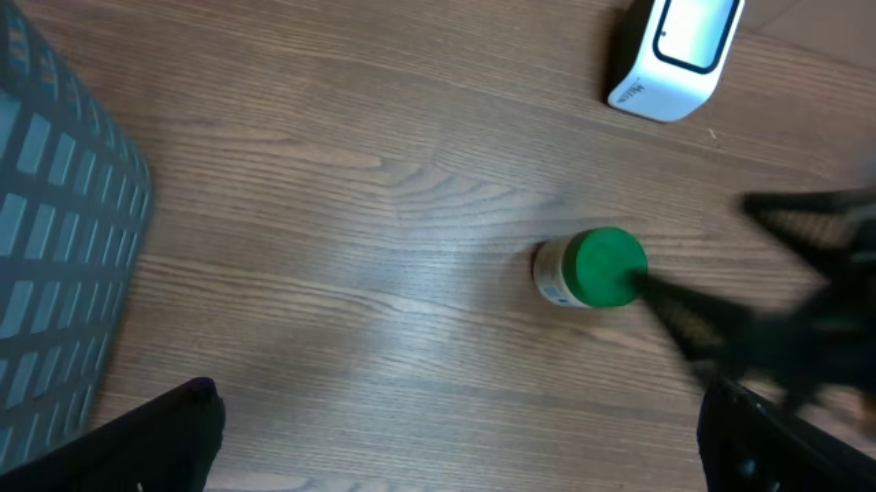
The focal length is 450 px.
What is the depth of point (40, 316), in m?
0.218
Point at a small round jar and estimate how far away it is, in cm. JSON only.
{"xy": [585, 264], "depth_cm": 35.1}
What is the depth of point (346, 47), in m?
0.416
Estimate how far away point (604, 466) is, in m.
0.427
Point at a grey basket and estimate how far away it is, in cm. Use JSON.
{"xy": [77, 197], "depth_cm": 23.0}
